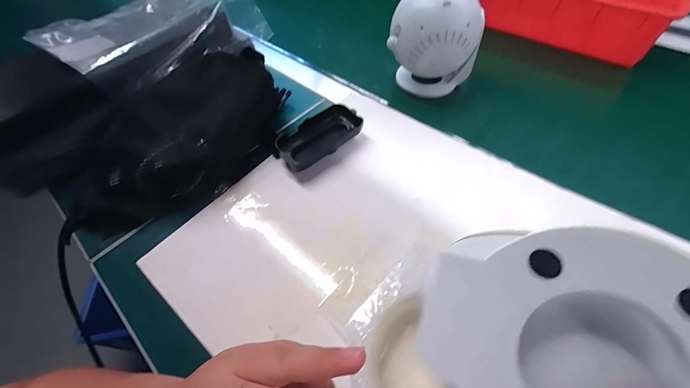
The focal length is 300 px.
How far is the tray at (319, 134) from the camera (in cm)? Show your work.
Edges: (282, 158), (355, 111)
Real span: about 11.0 cm
Span in pixels = sqrt((355 - 282)^2 + (158 - 111)^2) = 87 px
Depth = focal length * real span / span in pixels = 300 * 11.0 / 87 = 37.9 cm
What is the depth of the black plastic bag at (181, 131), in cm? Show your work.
Edges: (71, 215), (289, 91)
Real span: about 30.5 cm
Span in pixels = sqrt((289 - 71)^2 + (215 - 91)^2) = 251 px
Depth = focal length * real span / span in pixels = 300 * 30.5 / 251 = 36.5 cm
